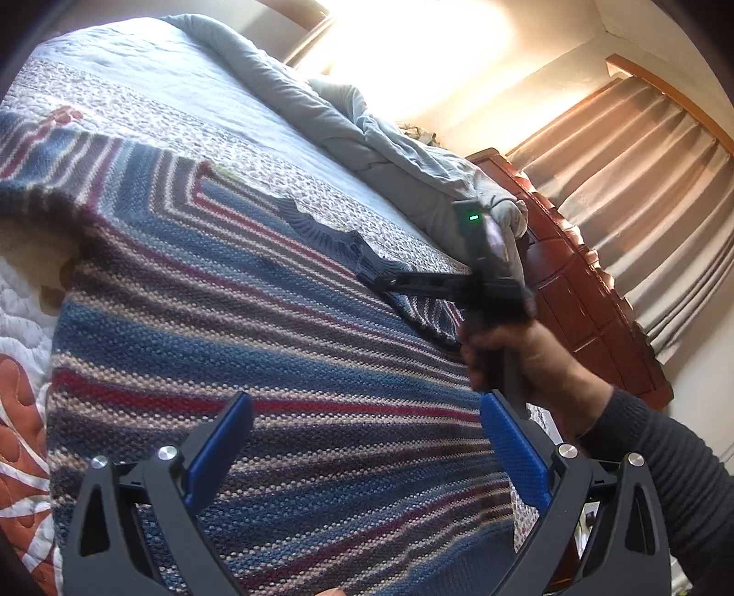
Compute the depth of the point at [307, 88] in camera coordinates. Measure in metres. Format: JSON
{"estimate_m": 0.761}
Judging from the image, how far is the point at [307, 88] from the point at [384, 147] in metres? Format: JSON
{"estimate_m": 0.410}
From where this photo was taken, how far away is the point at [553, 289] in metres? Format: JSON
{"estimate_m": 1.073}
